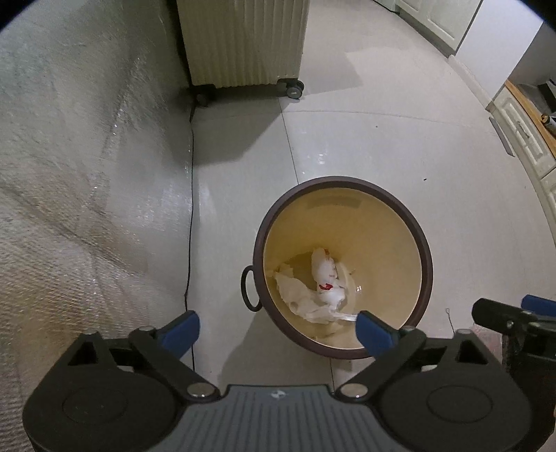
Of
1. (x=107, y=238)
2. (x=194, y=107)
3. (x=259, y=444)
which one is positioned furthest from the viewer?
(x=194, y=107)

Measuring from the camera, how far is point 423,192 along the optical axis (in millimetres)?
668

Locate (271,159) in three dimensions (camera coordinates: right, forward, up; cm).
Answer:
(-1.4, 67.1, 25.7)

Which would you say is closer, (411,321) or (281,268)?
(411,321)

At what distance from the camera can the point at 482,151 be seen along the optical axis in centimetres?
76.6

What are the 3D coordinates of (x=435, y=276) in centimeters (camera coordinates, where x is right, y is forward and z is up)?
(41.3, 58.8, -5.8)

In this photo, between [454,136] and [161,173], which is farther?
[454,136]

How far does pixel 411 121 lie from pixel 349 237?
64.3 centimetres

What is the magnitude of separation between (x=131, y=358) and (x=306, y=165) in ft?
2.181

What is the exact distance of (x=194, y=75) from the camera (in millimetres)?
620

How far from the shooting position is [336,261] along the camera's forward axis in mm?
585

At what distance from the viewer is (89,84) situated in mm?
163

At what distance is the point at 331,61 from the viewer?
0.864m

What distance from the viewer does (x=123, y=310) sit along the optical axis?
24.9 centimetres

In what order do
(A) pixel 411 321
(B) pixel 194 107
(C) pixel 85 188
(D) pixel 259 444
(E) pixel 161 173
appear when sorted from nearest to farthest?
1. (D) pixel 259 444
2. (C) pixel 85 188
3. (A) pixel 411 321
4. (E) pixel 161 173
5. (B) pixel 194 107

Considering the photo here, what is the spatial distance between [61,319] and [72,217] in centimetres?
8.5

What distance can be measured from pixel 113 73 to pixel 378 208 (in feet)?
1.358

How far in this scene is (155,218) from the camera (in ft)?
1.216

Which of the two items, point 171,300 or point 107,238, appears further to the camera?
point 171,300

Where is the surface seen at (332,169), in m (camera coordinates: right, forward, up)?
(0.149, 0.671, 0.230)

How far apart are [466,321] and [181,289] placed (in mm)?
718

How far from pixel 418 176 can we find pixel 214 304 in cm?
68.0

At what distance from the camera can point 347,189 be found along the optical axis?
1.181ft
